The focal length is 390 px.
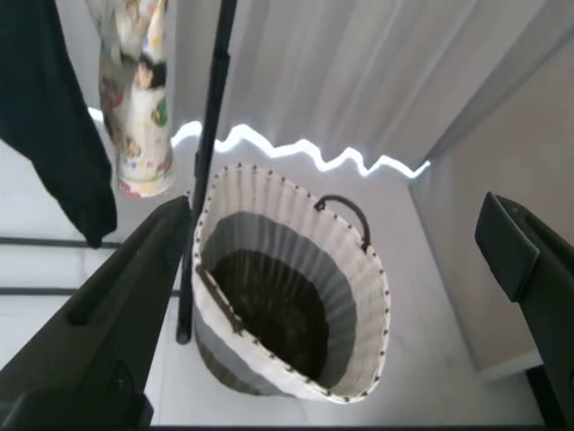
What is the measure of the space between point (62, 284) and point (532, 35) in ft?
5.157

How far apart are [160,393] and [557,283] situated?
102.1cm

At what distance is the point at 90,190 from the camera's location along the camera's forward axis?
64.6 centimetres

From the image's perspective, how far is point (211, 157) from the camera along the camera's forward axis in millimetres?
736

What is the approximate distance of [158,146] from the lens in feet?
1.673

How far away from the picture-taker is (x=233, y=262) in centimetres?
107.2

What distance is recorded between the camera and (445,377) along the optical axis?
119.5cm

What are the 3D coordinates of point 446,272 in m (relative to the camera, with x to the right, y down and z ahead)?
(0.592, 0.209, 1.388)

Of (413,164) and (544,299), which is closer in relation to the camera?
(544,299)

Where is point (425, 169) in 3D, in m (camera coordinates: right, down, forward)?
(0.582, -0.194, 1.585)

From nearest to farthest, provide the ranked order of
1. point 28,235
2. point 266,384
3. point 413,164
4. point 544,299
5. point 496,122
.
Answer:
point 544,299
point 266,384
point 28,235
point 496,122
point 413,164

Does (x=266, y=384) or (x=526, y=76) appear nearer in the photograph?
(x=266, y=384)

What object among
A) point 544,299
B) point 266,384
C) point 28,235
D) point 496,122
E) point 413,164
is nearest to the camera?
point 544,299

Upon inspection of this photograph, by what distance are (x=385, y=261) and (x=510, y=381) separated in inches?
22.36

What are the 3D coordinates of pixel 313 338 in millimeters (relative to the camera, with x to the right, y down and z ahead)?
(75, 331, 1037)

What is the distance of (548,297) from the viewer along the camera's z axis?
137 mm

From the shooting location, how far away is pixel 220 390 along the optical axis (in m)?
1.012

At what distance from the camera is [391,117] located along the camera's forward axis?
1440 mm

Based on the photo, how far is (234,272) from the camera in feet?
3.569

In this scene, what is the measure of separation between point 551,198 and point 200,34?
3.716ft

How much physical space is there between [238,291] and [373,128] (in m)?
0.820

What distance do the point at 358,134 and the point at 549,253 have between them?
141.9 centimetres
